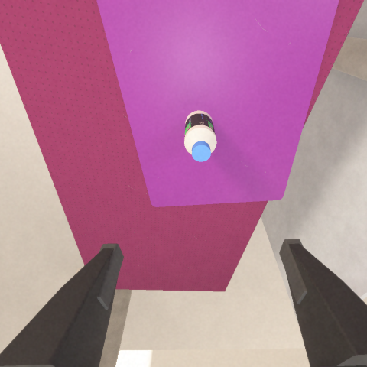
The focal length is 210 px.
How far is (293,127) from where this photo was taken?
0.403m

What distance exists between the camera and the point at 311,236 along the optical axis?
0.767m

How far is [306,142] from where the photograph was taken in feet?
2.798

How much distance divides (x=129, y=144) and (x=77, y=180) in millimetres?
166

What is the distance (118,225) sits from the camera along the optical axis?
0.613 m

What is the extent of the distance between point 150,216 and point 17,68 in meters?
0.397

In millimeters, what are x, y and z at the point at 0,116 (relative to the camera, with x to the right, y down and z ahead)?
(-886, -327, 1100)

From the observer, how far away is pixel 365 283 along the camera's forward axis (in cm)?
52.9

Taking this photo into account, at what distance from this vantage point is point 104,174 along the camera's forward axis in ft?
1.632

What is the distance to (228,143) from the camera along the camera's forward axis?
0.432 metres

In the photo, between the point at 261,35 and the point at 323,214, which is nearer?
the point at 261,35

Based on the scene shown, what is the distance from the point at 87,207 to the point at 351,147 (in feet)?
2.650

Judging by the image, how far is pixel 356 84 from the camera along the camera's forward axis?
613 millimetres

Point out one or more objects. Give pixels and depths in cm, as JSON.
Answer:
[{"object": "bottle", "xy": [200, 136], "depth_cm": 32.6}]

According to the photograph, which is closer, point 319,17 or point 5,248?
point 319,17

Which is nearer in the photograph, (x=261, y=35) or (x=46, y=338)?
(x=46, y=338)

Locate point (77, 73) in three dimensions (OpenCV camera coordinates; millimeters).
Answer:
(-176, -185, 366)

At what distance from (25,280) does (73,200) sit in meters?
2.184
